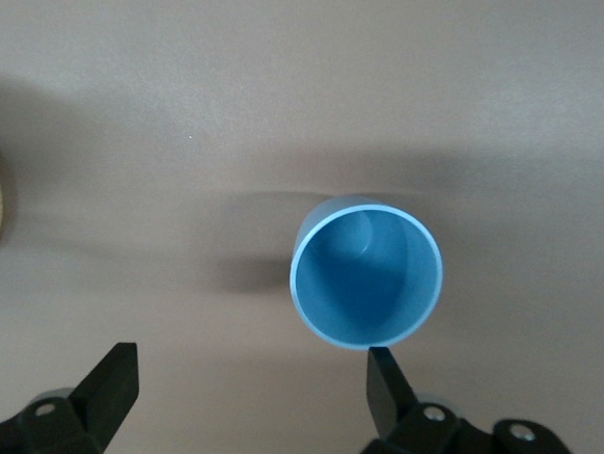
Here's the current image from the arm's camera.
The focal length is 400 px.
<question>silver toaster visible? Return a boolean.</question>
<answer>false</answer>
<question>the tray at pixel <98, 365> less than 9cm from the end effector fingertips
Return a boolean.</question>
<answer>The camera can't see the tray from here.</answer>
